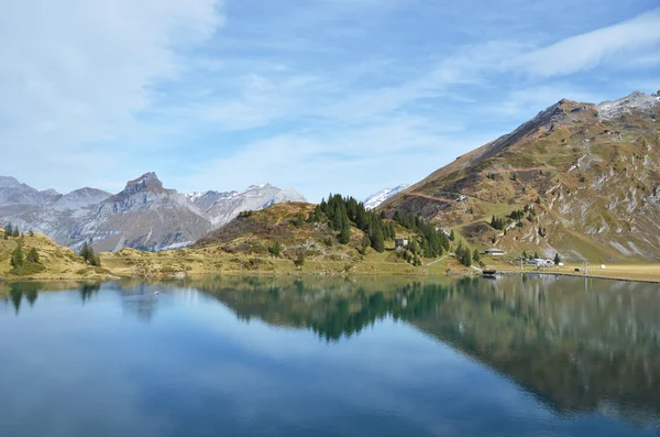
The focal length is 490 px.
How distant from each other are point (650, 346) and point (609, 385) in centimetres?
2845

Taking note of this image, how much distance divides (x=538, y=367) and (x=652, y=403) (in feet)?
51.6

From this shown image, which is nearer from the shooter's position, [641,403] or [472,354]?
[641,403]

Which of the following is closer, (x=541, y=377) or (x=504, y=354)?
(x=541, y=377)

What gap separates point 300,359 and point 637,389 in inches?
1635

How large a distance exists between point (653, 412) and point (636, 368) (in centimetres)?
1826

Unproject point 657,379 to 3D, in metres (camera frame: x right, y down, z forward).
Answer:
(39.79, 19.53, 59.81)

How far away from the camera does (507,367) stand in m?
65.7

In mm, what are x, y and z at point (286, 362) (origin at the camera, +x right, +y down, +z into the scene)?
(-6023, 19976, 68188)

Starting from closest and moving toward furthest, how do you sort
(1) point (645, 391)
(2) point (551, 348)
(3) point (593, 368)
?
(1) point (645, 391) < (3) point (593, 368) < (2) point (551, 348)

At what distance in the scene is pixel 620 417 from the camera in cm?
4756

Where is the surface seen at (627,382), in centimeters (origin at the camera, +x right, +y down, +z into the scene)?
(3516, 1937, 5812)

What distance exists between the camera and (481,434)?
43.0 meters

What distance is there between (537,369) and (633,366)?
13578mm

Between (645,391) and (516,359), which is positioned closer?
(645,391)

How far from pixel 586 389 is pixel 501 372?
10355mm

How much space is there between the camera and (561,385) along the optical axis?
57.2 meters

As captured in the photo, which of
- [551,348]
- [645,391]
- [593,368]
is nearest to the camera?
[645,391]

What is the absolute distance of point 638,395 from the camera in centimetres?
5322

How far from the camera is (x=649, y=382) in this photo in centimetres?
5825

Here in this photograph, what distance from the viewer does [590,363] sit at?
6681cm

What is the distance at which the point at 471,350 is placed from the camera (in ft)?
249

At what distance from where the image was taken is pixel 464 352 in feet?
244
